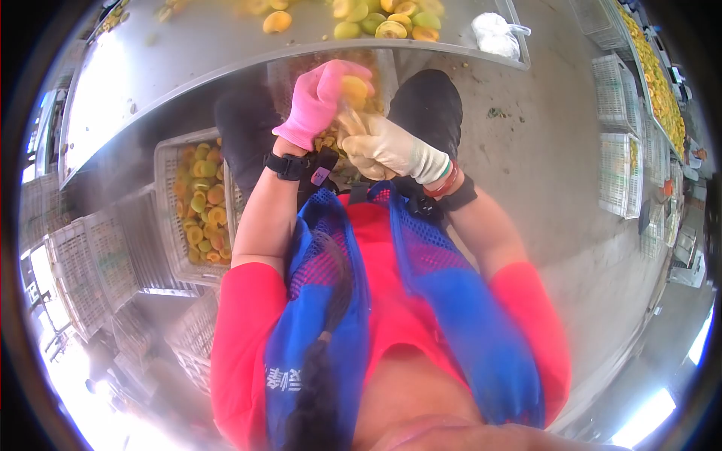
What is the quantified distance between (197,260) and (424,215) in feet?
2.976

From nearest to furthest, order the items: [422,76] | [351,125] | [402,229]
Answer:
[351,125] < [402,229] < [422,76]

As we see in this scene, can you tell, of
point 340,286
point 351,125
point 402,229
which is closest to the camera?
point 340,286

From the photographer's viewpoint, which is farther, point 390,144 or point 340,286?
point 390,144

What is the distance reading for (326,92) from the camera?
21.8 centimetres

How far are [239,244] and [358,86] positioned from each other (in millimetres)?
277

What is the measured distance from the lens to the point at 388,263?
0.965 feet

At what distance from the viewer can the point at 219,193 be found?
26.76 inches

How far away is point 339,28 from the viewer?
351mm

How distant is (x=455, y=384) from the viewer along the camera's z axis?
5.78 inches

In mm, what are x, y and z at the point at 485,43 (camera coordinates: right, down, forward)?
(267, -438, 352)

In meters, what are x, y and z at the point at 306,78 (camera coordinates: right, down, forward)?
(-0.075, -0.178, 0.219)

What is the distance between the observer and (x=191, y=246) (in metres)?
0.729

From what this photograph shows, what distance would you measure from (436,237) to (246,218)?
10.91 inches

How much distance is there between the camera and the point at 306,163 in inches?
12.35

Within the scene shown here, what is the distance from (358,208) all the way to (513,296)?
11.16 inches

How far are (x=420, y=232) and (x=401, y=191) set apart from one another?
8.2cm

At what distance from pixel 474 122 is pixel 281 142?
84.6 cm

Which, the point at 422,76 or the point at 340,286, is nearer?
the point at 340,286

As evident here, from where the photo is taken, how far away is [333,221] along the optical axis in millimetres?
353

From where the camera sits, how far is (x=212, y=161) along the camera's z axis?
0.637m

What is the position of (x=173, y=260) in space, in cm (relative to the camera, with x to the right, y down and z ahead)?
(-78.4, 11.6, 65.8)
